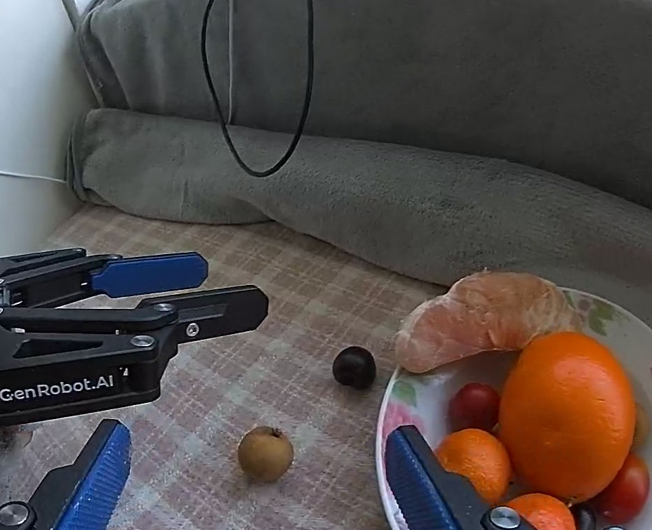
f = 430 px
the small dark round plum at pixel (352, 368) observed depth = 22.5 centimeters.
nearest to cam (the spot at pixel (420, 372)|the spot at pixel (332, 143)) = The spot at pixel (420, 372).
foreground pick, the spot at pixel (381, 165) vs the spot at pixel (323, 480) = The spot at pixel (323, 480).
the spot at pixel (36, 524) camera range = 5.7 centimeters.
depth to the spot at pixel (9, 360) = 8.8 centimeters.
true distance the spot at pixel (36, 524) to the small dark round plum at pixel (352, 368) = 18.1 centimeters.
